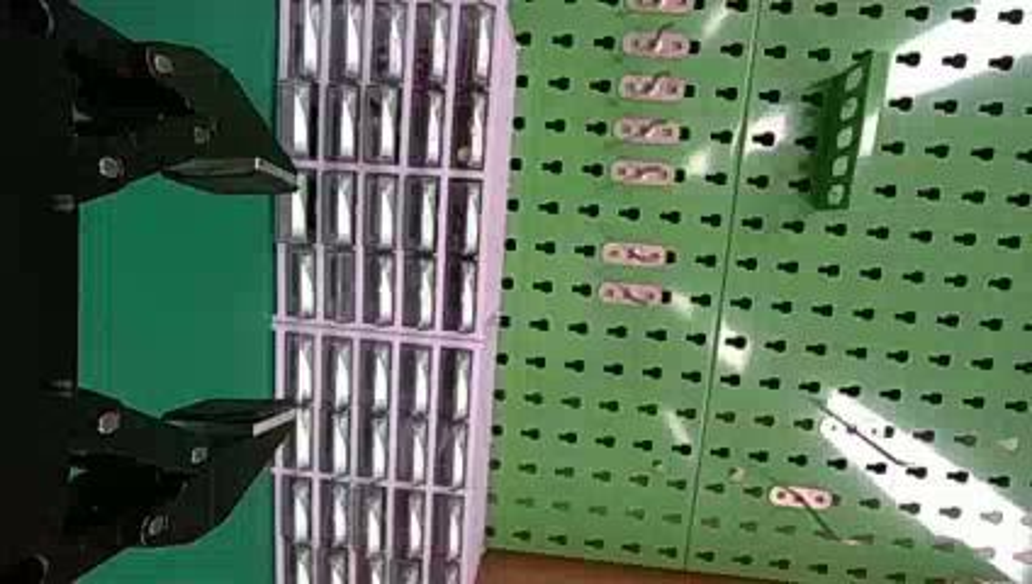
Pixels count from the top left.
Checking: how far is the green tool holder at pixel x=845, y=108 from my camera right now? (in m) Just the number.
0.675
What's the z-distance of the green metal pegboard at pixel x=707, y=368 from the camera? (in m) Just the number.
0.770
